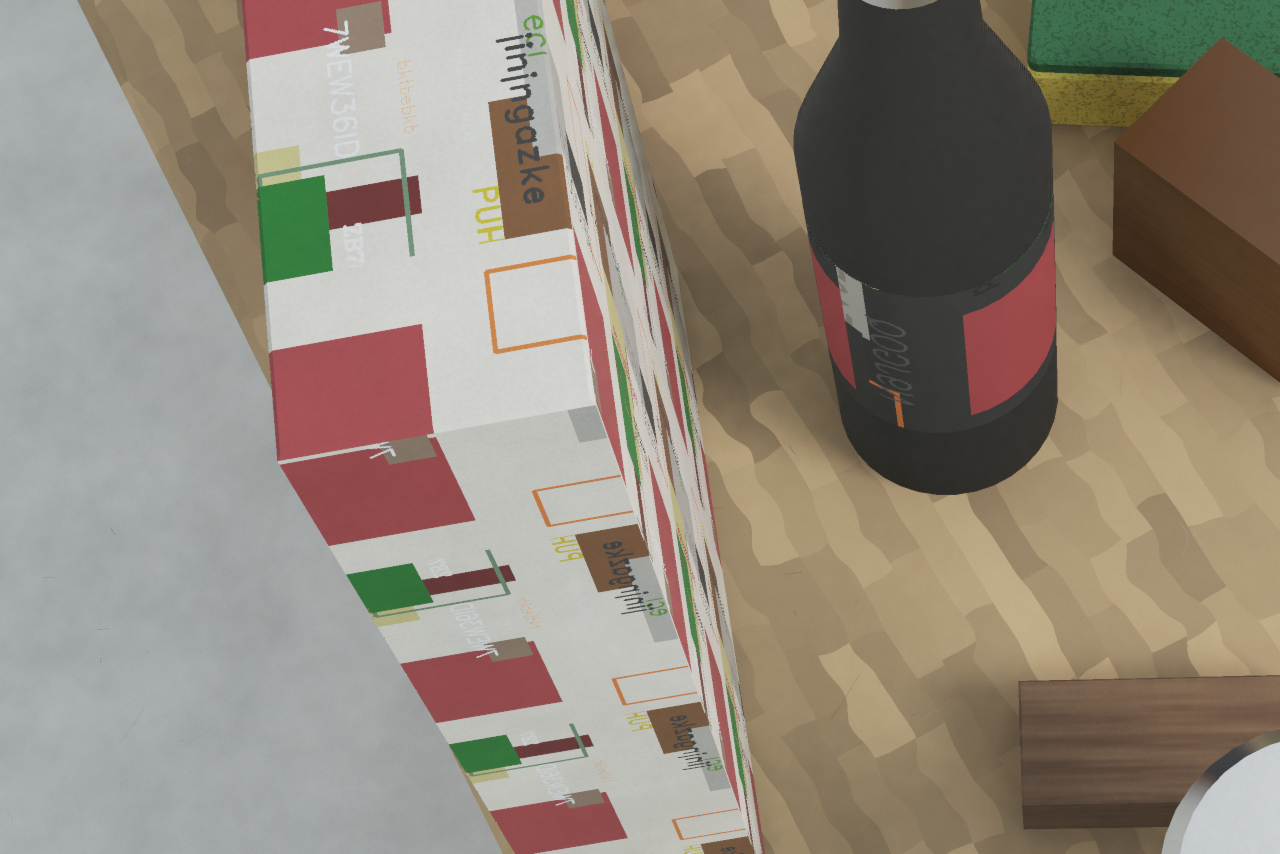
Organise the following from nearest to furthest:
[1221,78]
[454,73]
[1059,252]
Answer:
[454,73]
[1221,78]
[1059,252]

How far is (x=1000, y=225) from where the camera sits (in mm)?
658

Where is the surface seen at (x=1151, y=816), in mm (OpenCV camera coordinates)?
(129, 98, 725)

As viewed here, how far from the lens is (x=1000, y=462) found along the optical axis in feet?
2.523

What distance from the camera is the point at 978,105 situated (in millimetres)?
634

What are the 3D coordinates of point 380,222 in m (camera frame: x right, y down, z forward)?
(-0.044, -0.035, 0.493)

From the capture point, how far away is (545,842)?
0.670m

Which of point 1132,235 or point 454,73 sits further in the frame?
point 1132,235

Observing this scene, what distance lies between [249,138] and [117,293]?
73.7cm

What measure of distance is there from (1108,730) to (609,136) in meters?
0.210

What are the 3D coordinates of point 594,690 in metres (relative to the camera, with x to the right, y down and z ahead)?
(-0.009, 0.054, 0.587)

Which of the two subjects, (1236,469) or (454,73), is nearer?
(454,73)

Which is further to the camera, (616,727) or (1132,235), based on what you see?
(1132,235)

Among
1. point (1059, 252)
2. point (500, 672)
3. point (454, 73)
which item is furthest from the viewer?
point (1059, 252)

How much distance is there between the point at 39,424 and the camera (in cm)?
155.0

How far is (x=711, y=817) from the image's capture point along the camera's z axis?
669 mm

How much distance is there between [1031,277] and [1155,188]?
76mm

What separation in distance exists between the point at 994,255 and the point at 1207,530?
137 millimetres

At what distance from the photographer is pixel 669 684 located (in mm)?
590

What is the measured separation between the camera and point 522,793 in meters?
0.637

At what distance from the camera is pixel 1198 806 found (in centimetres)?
62.2

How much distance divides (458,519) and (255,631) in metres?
0.992

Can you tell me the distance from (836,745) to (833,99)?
0.192 metres
